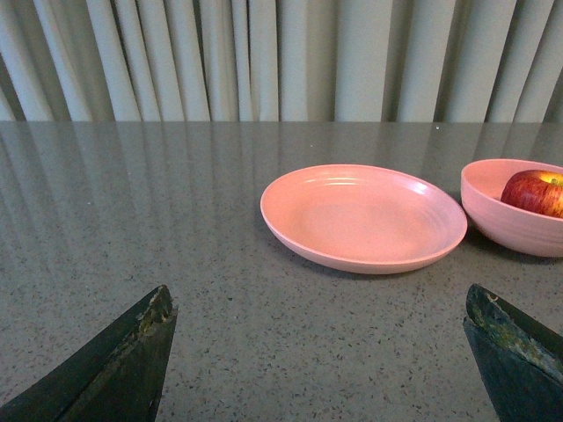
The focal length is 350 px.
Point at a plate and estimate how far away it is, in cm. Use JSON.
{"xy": [365, 215], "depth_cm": 36.9}
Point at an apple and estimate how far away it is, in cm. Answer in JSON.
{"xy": [536, 192], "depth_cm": 30.2}
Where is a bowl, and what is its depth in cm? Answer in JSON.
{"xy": [510, 221], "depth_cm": 28.2}
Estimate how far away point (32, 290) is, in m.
0.27
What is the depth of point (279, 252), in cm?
31.6
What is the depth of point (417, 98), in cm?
69.9
